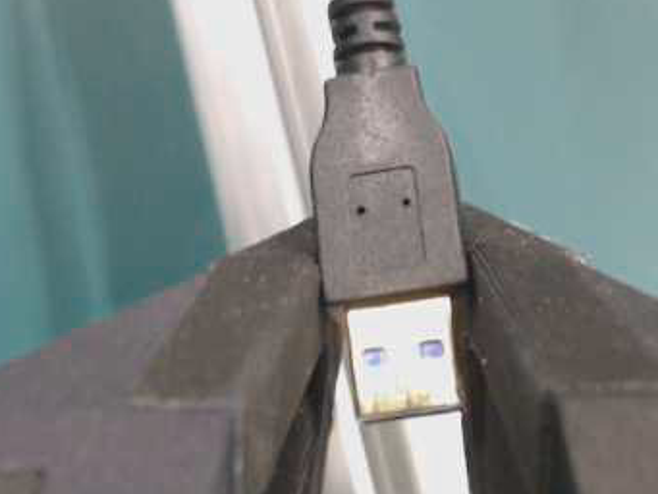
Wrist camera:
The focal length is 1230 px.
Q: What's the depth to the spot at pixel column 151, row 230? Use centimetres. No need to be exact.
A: The camera is 22 cm from the spot at pixel column 151, row 230.
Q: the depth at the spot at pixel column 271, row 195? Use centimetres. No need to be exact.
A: 20 cm from the camera.
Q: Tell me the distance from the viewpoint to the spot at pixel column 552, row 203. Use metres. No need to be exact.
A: 0.22 m, roughly.
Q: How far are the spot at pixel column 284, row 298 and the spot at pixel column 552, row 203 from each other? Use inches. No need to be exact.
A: About 4 in, straight-line.
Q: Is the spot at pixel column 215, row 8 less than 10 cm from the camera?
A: No.
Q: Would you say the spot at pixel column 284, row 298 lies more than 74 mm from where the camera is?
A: Yes.
